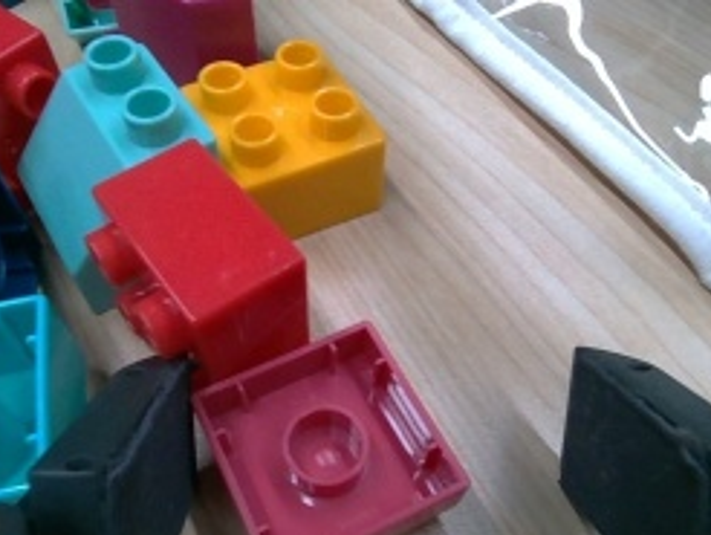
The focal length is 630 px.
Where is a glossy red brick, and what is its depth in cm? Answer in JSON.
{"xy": [195, 255], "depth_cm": 9.3}
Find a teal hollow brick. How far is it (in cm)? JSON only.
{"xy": [119, 114], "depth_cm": 10.9}
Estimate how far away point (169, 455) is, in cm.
7.7
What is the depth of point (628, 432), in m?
0.074
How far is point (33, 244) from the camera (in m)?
0.126
